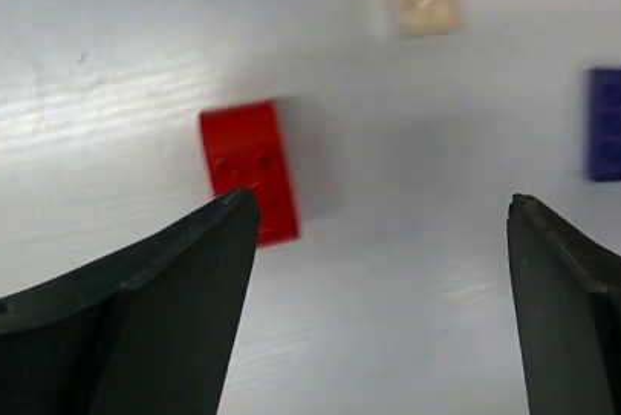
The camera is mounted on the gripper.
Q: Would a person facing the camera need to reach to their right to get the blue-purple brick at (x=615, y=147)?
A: no
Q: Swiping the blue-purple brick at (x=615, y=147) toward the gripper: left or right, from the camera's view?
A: left
